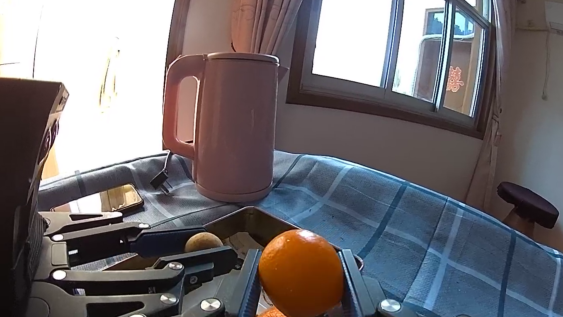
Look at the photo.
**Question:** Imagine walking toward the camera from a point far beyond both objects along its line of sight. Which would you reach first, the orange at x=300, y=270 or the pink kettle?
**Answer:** the pink kettle

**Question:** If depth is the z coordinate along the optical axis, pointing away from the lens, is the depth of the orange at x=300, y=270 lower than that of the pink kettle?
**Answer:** yes

